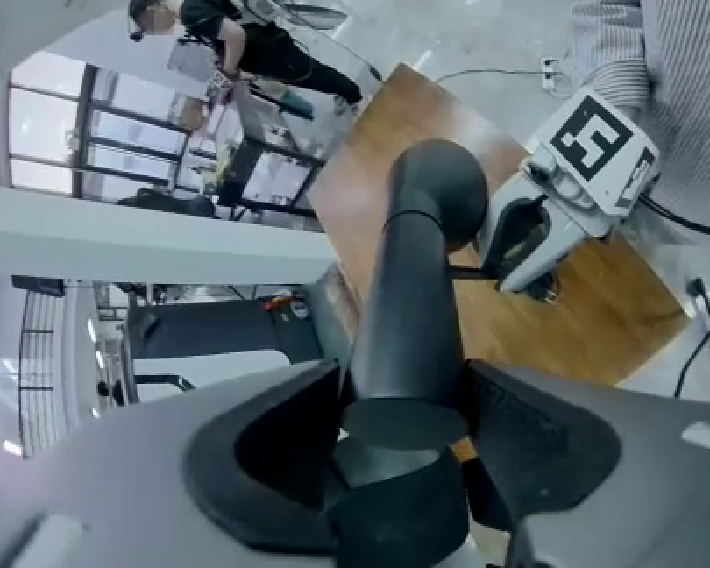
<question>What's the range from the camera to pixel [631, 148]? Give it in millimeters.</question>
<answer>106 mm</answer>
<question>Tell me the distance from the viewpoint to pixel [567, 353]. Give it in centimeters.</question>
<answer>42.4 cm</answer>
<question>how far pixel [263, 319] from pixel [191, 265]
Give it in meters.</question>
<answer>0.557 m</answer>
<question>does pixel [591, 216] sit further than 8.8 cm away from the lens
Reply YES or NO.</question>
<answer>YES</answer>
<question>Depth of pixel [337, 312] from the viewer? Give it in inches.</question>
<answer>59.7 in</answer>
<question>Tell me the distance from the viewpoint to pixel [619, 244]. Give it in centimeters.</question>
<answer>33.4 cm</answer>
